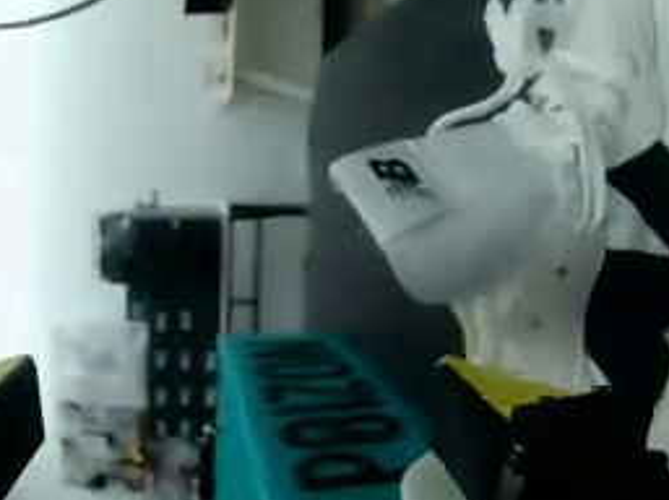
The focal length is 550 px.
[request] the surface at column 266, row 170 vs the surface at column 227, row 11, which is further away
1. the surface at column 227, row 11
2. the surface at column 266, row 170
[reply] 2
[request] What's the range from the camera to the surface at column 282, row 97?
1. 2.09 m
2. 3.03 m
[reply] 2
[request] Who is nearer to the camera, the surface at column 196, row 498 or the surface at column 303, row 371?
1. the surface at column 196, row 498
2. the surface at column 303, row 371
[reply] 2
